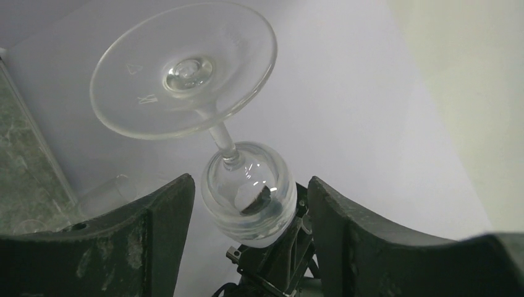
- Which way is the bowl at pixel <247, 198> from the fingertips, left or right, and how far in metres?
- Left 0.003 m.
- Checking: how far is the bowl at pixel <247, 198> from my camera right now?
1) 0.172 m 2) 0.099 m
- 1
